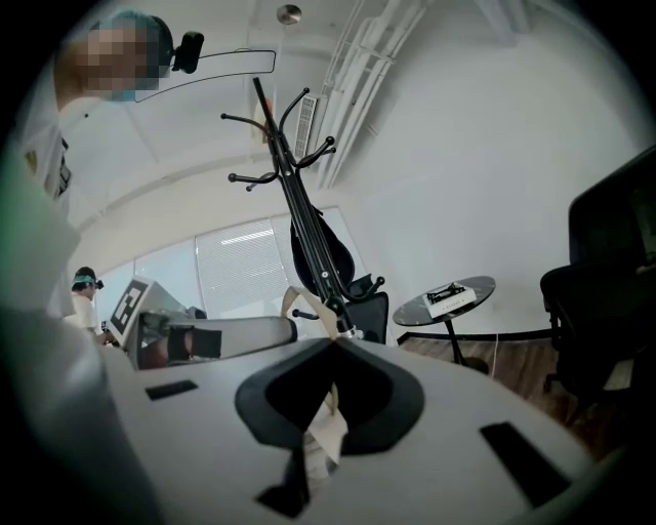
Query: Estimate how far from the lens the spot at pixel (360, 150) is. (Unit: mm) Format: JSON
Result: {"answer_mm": 2032}
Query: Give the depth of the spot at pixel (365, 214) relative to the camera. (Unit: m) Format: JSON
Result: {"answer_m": 2.35}
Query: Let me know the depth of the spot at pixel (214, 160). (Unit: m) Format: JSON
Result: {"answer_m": 1.86}
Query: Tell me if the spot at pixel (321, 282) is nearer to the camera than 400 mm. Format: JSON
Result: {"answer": true}
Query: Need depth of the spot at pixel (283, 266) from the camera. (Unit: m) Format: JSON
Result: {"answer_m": 1.91}
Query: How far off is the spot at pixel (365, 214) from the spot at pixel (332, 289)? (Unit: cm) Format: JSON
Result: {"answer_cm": 228}
